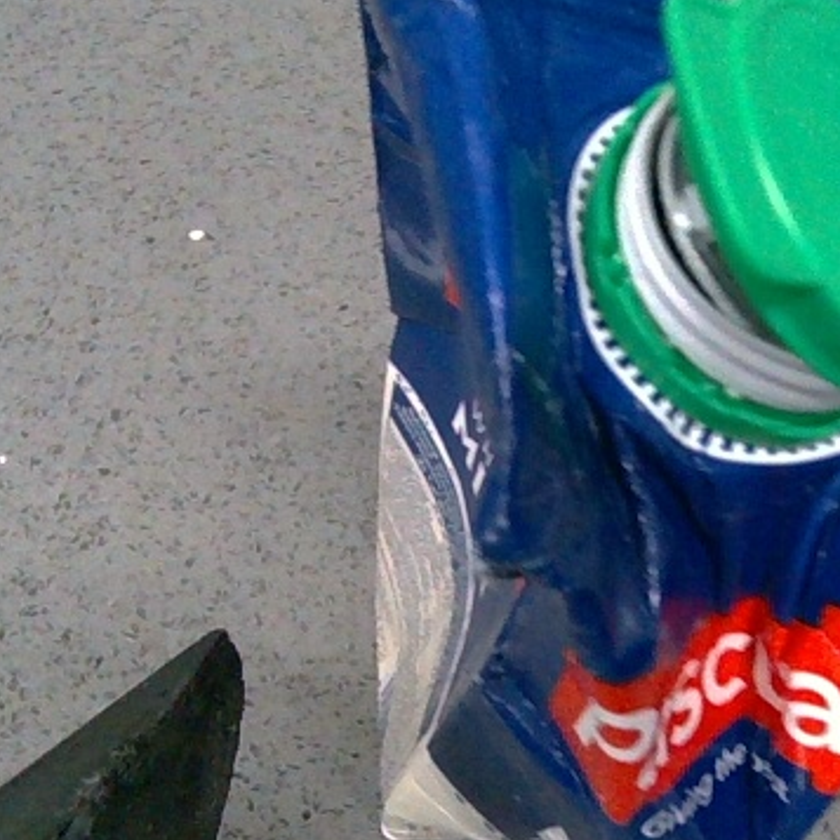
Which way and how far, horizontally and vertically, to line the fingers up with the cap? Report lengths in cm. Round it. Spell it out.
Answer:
Right by one centimetre, then up by five centimetres
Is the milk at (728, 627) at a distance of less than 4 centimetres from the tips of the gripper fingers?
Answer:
Yep
